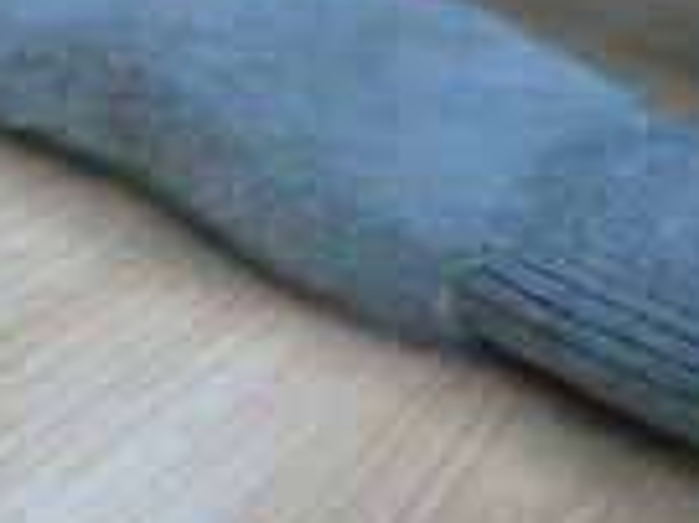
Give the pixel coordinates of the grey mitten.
column 359, row 157
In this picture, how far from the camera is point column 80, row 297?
About 202 mm
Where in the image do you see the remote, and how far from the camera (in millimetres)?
Not in the image
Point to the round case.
No round case in view
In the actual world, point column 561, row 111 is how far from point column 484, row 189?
About 32 mm
